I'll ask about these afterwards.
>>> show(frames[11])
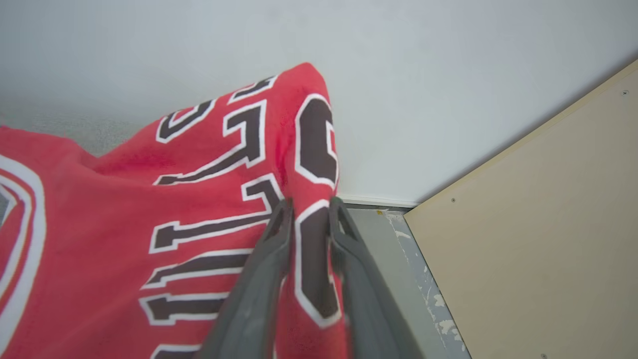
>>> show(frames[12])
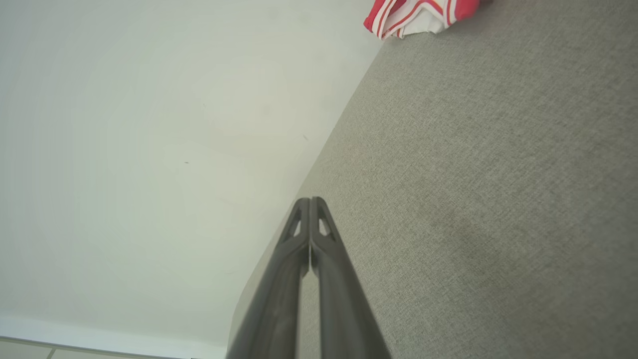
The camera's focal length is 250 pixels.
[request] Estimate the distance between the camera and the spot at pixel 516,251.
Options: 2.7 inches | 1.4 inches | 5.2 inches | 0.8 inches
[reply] 5.2 inches
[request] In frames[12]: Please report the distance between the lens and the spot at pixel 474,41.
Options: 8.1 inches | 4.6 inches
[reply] 8.1 inches
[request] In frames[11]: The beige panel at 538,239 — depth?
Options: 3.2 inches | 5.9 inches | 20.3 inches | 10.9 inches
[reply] 20.3 inches
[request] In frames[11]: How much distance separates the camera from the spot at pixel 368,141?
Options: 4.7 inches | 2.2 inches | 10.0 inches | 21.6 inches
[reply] 21.6 inches
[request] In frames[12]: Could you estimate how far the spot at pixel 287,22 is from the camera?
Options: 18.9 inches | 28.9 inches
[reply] 18.9 inches
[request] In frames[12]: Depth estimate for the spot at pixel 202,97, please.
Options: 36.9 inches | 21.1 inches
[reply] 21.1 inches
